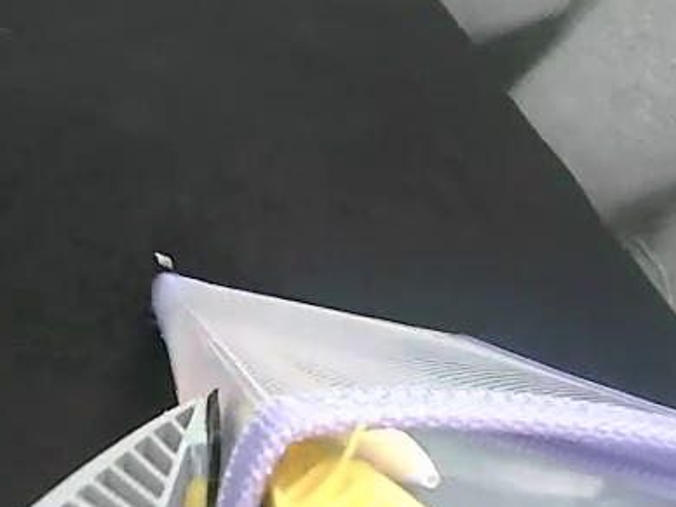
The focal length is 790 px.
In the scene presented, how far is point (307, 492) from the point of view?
0.349 ft

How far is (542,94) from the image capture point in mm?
582

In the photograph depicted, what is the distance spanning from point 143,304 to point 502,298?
18.0 cm

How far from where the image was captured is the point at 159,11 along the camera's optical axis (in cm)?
35.8

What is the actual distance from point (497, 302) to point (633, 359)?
8.6 cm

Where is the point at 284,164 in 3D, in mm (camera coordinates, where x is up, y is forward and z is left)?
(40, 357, 24)

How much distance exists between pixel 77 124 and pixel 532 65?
1.274 feet

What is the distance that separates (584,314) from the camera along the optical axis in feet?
1.351

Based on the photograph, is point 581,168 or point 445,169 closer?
point 445,169

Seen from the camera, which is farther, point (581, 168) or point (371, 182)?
point (581, 168)

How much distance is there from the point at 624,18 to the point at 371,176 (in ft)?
0.874

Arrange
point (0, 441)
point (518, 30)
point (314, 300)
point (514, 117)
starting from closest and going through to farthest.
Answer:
point (0, 441), point (314, 300), point (514, 117), point (518, 30)

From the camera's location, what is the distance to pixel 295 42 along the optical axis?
0.393m

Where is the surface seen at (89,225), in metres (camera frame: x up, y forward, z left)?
(0.011, 0.296, 0.094)

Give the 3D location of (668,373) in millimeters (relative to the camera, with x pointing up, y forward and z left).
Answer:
(-63, 422, -172)

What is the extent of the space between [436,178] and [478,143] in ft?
0.139

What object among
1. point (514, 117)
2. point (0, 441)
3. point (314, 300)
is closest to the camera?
point (0, 441)

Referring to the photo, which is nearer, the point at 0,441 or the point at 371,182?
the point at 0,441

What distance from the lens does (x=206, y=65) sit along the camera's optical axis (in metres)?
0.359

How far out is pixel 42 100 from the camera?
1.013 feet

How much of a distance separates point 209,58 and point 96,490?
285 millimetres

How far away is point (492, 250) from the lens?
39.9 cm

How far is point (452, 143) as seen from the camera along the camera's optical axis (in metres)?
0.419
